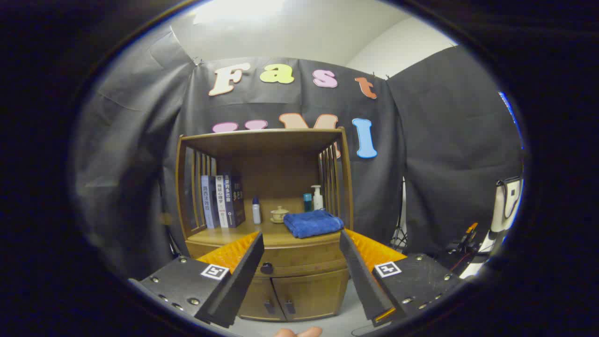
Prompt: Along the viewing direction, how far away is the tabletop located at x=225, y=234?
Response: About 18.4 inches.

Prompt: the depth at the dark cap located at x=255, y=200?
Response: About 25.5 inches from the camera.

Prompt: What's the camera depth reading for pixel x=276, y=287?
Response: Roughly 14.1 inches from the viewpoint.

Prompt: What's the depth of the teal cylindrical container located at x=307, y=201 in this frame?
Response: Somewhere near 27.3 inches.

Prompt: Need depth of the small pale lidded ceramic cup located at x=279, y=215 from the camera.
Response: 24.6 inches.

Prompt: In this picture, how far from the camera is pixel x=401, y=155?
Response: 38.2 inches.

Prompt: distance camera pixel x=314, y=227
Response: Its depth is about 17.5 inches.

